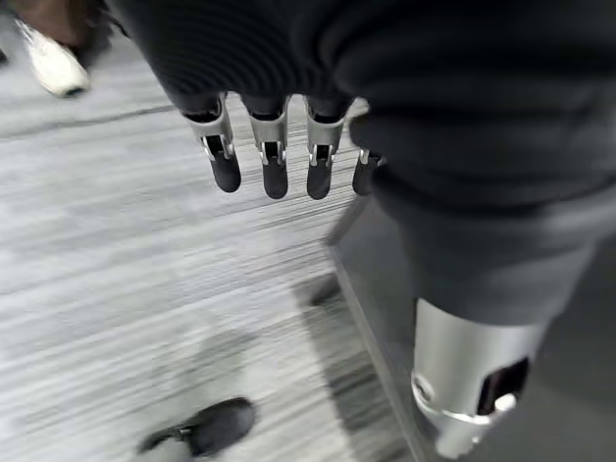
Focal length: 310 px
- point <78, 171> range from camera: 656 mm.
- point <225, 368> camera range: 546 mm.
- estimated depth of point <25, 429>: 463 mm.
- closer: point <279, 146> or point <282, 303>: Point <279, 146>.
- depth reading for point <338, 399>: 560 mm.
- point <25, 429> to point <338, 399> dist: 515 mm.
